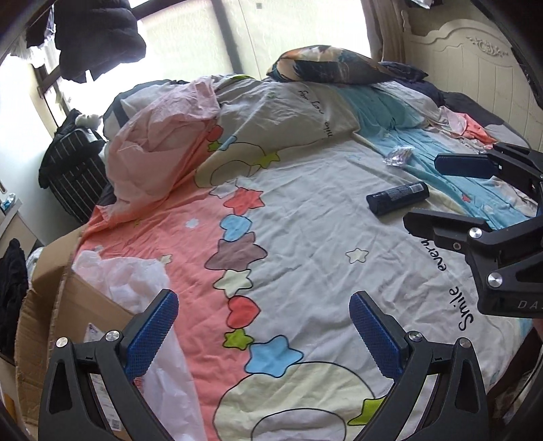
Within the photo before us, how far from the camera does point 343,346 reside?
204mm

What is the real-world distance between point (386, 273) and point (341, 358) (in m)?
0.127

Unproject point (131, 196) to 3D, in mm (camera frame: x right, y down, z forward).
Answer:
(-319, -86, 428)

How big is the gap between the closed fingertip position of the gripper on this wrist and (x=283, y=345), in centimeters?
13.6

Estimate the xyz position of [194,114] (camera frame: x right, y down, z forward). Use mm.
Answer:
(-165, -283, 425)

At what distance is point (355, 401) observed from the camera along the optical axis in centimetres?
15.3

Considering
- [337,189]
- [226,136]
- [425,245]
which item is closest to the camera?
[425,245]

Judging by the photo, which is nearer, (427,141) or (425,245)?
(425,245)

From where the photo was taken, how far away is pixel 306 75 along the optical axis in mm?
489

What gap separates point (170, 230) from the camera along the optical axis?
39.6 centimetres

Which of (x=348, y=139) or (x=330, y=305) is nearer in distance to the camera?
(x=330, y=305)

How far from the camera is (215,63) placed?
36.44 inches

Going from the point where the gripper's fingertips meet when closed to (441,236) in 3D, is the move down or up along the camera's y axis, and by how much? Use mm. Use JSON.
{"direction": "up", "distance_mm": 33}

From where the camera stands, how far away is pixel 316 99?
489 millimetres

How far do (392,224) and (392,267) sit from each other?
3.24 inches

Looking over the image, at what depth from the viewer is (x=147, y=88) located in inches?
17.19

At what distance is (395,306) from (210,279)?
0.263 meters

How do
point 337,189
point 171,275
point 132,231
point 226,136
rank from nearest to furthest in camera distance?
1. point 171,275
2. point 337,189
3. point 132,231
4. point 226,136

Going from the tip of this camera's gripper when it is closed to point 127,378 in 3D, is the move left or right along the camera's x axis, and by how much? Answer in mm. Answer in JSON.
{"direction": "left", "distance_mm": 44}

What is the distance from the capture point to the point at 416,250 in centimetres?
25.0

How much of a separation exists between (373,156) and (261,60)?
3.544 feet

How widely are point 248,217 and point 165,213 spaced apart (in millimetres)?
196

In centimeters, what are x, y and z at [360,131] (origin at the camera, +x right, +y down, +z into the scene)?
(27.2, -28.4, 48.9)

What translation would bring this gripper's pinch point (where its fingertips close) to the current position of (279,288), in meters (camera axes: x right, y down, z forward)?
(0.022, 0.040, 0.140)

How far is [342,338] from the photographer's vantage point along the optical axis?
0.210m

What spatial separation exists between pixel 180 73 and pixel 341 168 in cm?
114.9
